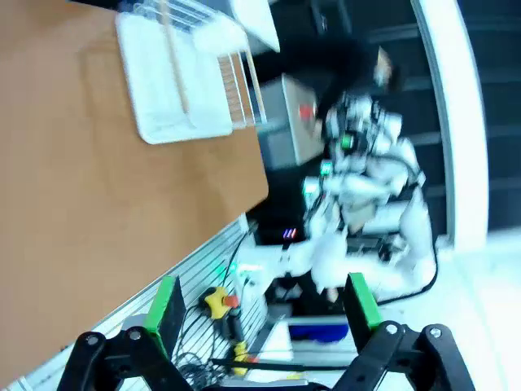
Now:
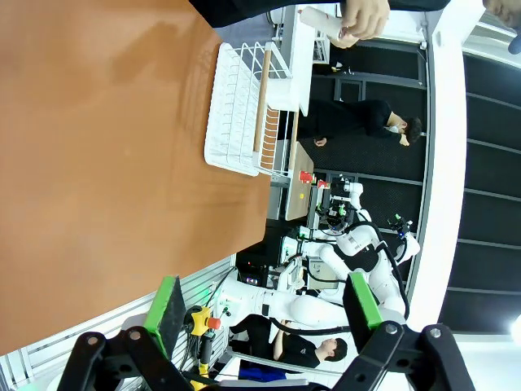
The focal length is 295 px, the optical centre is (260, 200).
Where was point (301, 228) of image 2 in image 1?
[323, 162]
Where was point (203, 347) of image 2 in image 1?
[232, 326]
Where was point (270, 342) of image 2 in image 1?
[320, 292]
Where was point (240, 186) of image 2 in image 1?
[211, 150]
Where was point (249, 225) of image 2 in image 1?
[242, 187]
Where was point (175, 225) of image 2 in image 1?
[131, 222]
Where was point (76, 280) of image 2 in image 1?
[31, 317]
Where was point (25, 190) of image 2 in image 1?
out of view
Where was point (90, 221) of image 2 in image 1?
[22, 257]
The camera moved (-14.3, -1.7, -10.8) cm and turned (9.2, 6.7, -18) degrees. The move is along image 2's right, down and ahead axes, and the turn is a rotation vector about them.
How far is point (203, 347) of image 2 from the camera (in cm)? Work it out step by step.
In image 1: (232, 326)
Lens distortion: too large to triangulate
Depth ≈ 94.2 cm
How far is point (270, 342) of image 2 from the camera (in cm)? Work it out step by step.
In image 1: (320, 292)
Lens distortion: too large to triangulate
Depth ≈ 232.4 cm
